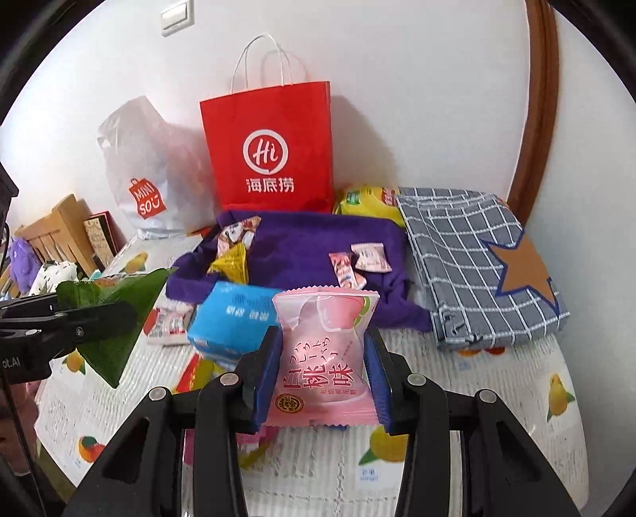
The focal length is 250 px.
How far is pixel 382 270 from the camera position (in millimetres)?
343

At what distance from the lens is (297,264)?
38.7 centimetres

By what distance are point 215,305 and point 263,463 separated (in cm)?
17.7

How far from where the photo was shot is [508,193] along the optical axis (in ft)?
1.547

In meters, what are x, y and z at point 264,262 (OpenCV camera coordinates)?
(-0.095, -0.013, 0.394)

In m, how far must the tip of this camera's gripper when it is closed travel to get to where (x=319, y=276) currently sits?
0.237

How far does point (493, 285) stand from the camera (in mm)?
311

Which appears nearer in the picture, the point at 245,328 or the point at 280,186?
the point at 245,328

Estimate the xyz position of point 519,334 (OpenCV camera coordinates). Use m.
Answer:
(0.265, 0.086, 0.242)

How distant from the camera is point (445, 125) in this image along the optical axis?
402 millimetres

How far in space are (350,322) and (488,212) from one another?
0.441 metres

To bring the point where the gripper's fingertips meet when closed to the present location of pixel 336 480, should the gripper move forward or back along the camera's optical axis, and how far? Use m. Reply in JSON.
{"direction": "forward", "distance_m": 0.033}

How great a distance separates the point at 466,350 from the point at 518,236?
275mm

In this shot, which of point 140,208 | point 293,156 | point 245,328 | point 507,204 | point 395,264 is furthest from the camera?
point 507,204

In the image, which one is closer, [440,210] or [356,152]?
[440,210]

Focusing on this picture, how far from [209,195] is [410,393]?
1.697 ft

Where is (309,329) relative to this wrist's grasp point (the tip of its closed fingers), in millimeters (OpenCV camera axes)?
(-7, -10, -21)

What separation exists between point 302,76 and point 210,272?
402mm

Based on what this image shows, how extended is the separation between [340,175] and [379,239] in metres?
0.192

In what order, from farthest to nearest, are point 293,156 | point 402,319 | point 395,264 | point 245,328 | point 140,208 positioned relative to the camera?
point 140,208 → point 293,156 → point 395,264 → point 402,319 → point 245,328

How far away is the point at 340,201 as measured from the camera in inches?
18.02

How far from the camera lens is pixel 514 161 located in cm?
41.2

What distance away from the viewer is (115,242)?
26.69 inches

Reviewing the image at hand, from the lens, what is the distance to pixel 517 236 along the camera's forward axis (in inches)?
14.04

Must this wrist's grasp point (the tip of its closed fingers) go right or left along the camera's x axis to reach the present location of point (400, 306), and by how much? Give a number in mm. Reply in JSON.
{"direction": "right", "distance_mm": 91}

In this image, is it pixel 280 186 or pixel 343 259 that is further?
pixel 280 186

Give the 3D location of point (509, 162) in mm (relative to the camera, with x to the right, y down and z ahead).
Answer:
(448, -259, 417)
